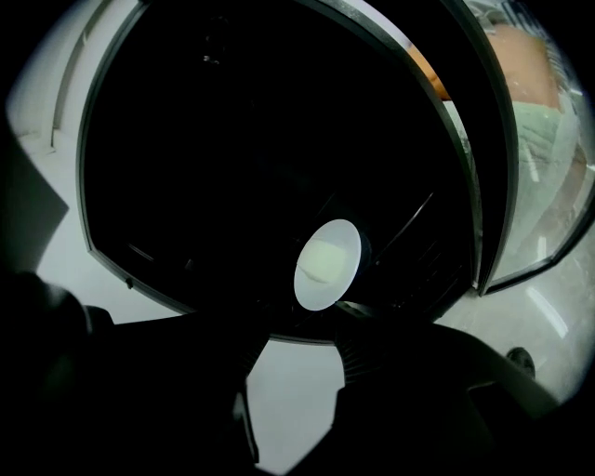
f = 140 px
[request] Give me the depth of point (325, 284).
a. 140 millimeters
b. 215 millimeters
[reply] b. 215 millimeters
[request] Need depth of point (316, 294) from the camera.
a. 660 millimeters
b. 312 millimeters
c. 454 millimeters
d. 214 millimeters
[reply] d. 214 millimeters
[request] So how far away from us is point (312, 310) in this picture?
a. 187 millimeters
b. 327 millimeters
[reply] a. 187 millimeters
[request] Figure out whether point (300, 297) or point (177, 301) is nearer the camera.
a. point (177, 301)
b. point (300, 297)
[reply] a. point (177, 301)
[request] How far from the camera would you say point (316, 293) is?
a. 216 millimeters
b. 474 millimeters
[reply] a. 216 millimeters
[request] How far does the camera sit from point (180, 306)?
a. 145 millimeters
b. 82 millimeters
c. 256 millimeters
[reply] a. 145 millimeters
